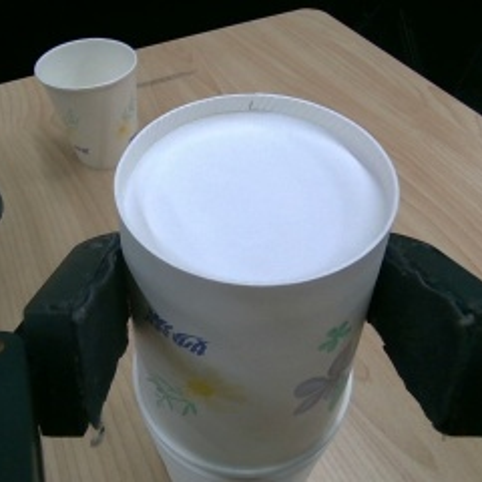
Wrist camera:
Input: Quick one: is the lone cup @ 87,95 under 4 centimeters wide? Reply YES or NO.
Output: NO
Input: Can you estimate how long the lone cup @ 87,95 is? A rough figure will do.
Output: Best guess, 9 centimeters.
